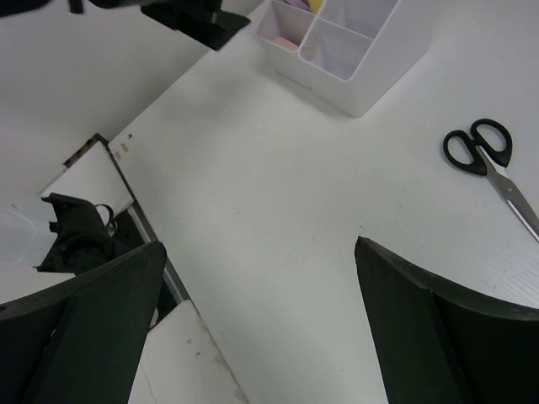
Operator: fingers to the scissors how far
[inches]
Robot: 12.2
